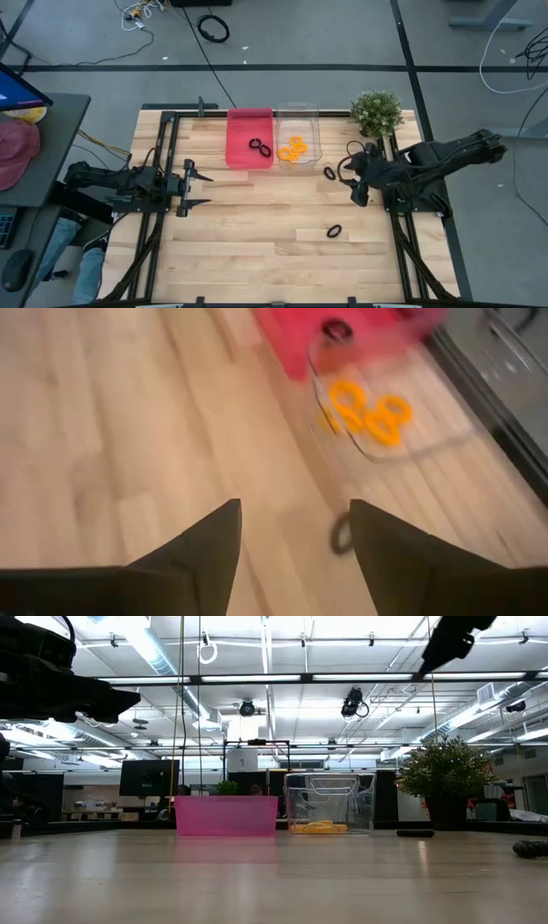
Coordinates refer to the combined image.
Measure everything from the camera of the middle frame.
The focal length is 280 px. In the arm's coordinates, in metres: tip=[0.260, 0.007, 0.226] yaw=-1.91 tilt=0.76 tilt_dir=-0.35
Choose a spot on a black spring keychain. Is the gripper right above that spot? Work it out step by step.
Black spring keychain: at (342, 538)
Where the gripper would land: (279, 557)
Offset right in the image ≈ 0.077 m
Offset up in the image ≈ 0.022 m
Image right, in the arm's axes = (cos(yaw), sin(yaw)) = (cos(-1.91), sin(-1.91)) = (-0.333, -0.943)
Image up, in the arm's axes = (-sin(yaw), cos(yaw)) = (0.943, -0.333)
Move = offset right * image right + offset up * image up = 0.077 * (-0.333, -0.943) + 0.022 * (0.943, -0.333) = (-0.005, -0.080) m
Goal = tip + move = (0.260, 0.007) + (-0.005, -0.080) = (0.255, -0.073) m
Distance to move = sqrt((-0.005)^2 + (-0.080)^2) = 0.080 m
Lined up (within 0.02 m)? 0.080 >= 0.02, so no
